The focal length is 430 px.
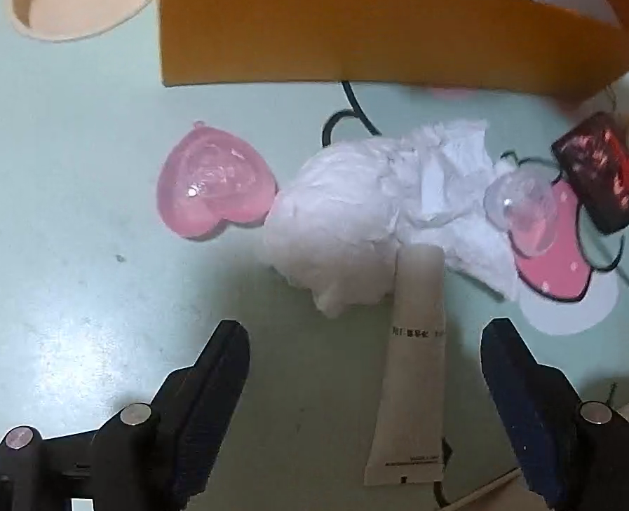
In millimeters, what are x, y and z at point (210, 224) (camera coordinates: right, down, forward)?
(-35, -10, 144)

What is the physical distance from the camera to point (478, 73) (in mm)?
175

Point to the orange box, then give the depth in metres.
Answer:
(366,18), 0.130 metres

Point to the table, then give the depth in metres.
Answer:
(14,298), 0.120 metres

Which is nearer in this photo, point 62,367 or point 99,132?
point 62,367

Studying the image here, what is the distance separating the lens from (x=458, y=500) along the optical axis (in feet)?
0.458

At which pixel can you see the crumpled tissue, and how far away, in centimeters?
[366, 214], 14.8 centimeters

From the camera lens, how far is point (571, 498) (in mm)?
56

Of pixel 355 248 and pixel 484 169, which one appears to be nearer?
pixel 355 248

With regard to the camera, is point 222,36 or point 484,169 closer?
point 222,36

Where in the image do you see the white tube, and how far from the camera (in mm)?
(412, 370), 144 mm

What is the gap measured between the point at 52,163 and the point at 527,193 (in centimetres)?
19.8

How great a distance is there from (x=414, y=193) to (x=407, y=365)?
6.7 cm

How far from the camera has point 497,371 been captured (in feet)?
0.311

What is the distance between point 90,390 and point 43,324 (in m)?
0.027

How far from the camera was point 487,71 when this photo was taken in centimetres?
17.5

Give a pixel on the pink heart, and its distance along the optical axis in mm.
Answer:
[214,188], 145 mm

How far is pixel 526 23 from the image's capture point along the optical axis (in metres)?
0.136

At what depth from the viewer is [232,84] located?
160 mm

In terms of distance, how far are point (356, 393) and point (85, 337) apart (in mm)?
92

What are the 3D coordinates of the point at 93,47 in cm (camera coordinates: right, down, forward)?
(-9.6, -8.4, 14.9)

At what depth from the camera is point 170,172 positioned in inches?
5.67
